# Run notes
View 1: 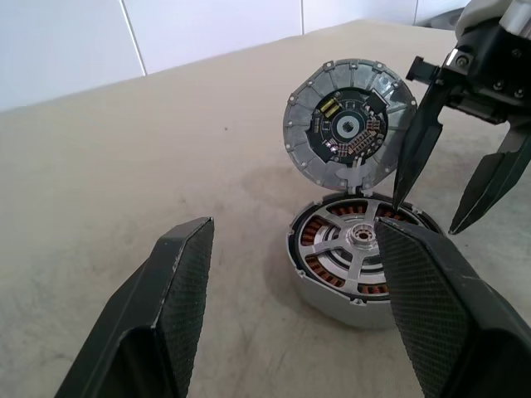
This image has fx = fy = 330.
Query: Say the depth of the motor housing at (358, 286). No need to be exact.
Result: approx. 170 mm
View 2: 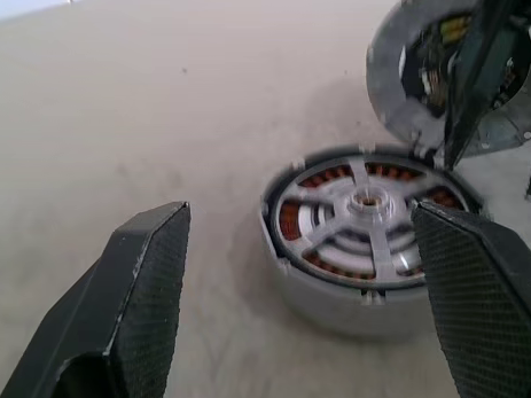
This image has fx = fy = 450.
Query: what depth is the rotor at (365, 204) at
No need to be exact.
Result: approx. 199 mm
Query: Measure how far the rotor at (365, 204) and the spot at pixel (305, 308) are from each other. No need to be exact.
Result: approx. 53 mm
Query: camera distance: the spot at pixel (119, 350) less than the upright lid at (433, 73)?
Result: yes
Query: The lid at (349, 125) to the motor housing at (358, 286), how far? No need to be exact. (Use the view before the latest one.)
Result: approx. 97 mm
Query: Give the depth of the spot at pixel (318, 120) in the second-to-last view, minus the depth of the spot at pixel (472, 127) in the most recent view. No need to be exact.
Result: 28 mm
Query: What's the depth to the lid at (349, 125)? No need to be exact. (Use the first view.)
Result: approx. 200 mm
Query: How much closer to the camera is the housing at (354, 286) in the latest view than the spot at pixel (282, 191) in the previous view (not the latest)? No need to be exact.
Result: 97 mm
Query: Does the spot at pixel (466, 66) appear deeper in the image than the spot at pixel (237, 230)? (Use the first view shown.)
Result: no
